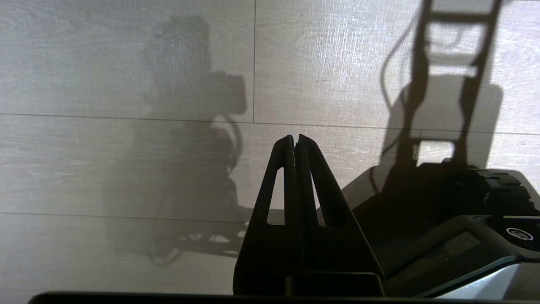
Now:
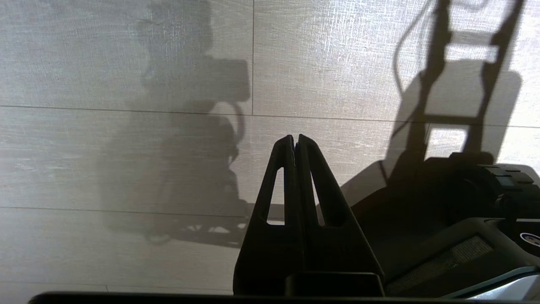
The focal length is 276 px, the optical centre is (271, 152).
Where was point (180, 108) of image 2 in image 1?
[185, 116]
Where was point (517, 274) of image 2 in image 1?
[502, 263]
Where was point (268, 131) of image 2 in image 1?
[268, 137]
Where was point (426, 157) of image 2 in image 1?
[419, 162]
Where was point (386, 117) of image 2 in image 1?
[380, 124]
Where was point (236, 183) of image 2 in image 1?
[235, 190]
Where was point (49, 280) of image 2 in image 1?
[50, 289]
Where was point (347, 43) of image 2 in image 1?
[341, 55]
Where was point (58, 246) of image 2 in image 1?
[61, 253]
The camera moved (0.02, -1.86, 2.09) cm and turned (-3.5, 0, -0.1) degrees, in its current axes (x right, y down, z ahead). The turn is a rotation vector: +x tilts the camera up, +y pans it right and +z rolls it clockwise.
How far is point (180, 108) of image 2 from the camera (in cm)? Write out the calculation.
In image 1: (185, 116)
Lens distortion: small
Corrected for the turn = (185, 116) rotated by (3.5, 0, 0.1) degrees = (184, 99)
Shift in y = 99 - 108 = -9 px, too small to triangulate
Estimated depth ≈ 42.7 cm
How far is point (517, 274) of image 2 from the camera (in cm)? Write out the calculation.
In image 1: (502, 263)
Lens distortion: small
Corrected for the turn = (502, 263) rotated by (3.5, 0, 0.1) degrees = (497, 244)
Shift in y = 244 - 274 = -30 px
Pixels from centre = 244 - 152 = 92 px
Depth = (focal length × move down - pixels from centre × move ahead) / shift = (276 × (-1.86) - 92 × 2.09) / (-30) = (-513.36 - 192.28) / (-30) = -705.64 / (-30) = 23.5 cm
